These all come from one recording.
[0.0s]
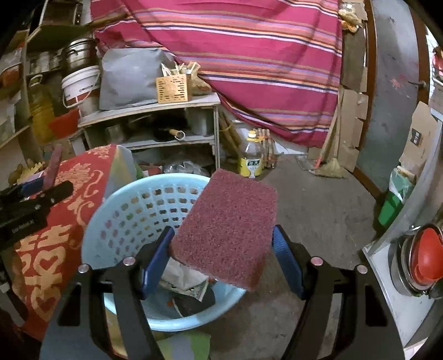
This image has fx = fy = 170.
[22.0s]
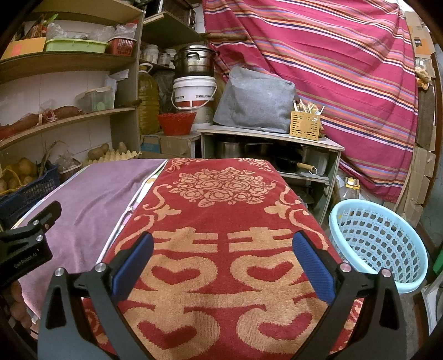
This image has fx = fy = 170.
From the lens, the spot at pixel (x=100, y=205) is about 29.7 centimeters away.
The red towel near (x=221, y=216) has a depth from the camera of 29.0 centimeters.
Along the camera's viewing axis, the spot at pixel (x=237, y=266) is 19.0 centimeters out.
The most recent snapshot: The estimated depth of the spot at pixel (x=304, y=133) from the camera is 74.6 centimeters.
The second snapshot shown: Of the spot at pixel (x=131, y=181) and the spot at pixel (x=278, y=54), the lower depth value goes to the spot at pixel (x=131, y=181).
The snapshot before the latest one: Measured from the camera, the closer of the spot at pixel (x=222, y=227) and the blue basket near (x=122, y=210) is the spot at pixel (x=222, y=227).
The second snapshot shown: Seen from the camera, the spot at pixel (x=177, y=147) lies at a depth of 82.2 centimeters.
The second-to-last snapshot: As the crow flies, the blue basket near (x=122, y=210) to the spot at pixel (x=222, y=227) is 23.2 centimeters.
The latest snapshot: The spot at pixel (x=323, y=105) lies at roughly 90.3 centimeters from the camera.
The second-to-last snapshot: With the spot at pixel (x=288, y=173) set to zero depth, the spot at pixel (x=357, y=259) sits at -61.9 centimeters.
